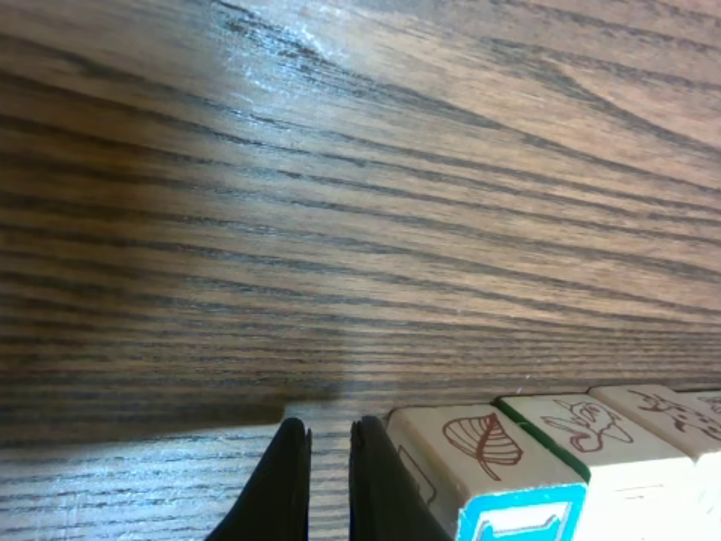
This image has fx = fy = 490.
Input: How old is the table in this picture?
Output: The photo can't tell me that.
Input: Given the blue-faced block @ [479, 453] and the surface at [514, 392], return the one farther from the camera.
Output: The surface at [514, 392].
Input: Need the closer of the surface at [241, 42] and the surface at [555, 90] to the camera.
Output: The surface at [241, 42].
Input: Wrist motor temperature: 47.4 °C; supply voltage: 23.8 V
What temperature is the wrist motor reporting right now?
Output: The wrist motor is reporting 47.4 °C.
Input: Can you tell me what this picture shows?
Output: It shows a row of cream-coloured blocks with reddish-brown line drawings, one with a leaf and a blue-bordered side, on a dark wood-grain surface with black gripper fingers at the bottom edge.
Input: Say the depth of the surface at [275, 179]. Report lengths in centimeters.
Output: 8.9 centimeters.
